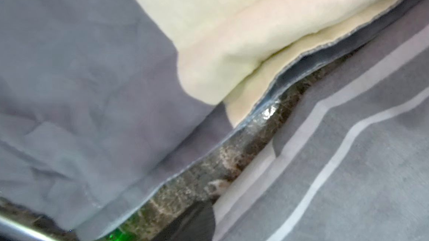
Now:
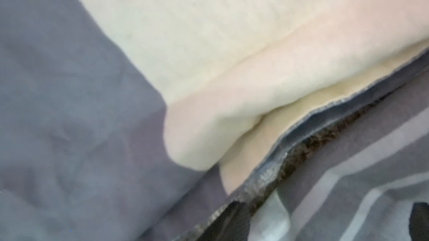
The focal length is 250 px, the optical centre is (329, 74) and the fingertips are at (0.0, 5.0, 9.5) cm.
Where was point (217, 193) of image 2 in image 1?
[224, 127]
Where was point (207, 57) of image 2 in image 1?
[211, 7]
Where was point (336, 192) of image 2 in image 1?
[326, 122]
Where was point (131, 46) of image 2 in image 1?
out of view
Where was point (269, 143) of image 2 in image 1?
[267, 81]
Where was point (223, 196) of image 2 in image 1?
[229, 129]
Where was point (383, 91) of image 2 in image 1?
[365, 38]
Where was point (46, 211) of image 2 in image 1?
[82, 138]
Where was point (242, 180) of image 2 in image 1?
[245, 115]
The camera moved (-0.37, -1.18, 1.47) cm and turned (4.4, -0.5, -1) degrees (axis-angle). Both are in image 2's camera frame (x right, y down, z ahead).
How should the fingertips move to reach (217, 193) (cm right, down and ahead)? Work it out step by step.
In image 1: (224, 127)
Lens distortion: small
Corrected for the turn = (224, 127) rotated by (-4.4, 0.5, 1) degrees = (223, 145)
Disparity in y = 145 − 193 = -48 px
Pixels from centre = 145 − 74 = 71 px
Depth = (focal length × move down − pixels from centre × move ahead) / disparity = (250 × (-1.18) − 71 × 1.47) / (-48) = (-295 − 104.37) / (-48) = -399.37 / (-48) = 8.3 cm
Right of the camera ≈ -3.7 cm
Down from the camera ≈ 3.7 cm
Offset = (right, down, depth) − fingertips = (-3.7, 3.7, 8.3) − (0.0, 5.0, 9.5) = (-3.7, -1.3, -1.2) cm
Would closing now pinch that exact spot? maybe
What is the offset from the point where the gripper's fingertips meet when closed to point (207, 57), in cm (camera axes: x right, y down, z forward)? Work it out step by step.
In image 1: (211, 7)
Lens distortion: small, but non-square pixels can throw off triangulation
Estimated depth ≈ 8.0 cm
Right of the camera = (x − centre x) × depth / focal length = (207 − 329) × 8.0 / 250 = -3.9 cm
Down from the camera = (y − centre y) × depth / focal length = (57 − 74) × 8.0 / 250 = -0.5 cm
Offset = (right, down, depth) − fingertips = (-3.9, -0.5, 8.0) − (0.0, 5.0, 9.5) = (-3.9, -5.5, -1.5) cm
Would closing now pinch that exact spot? no
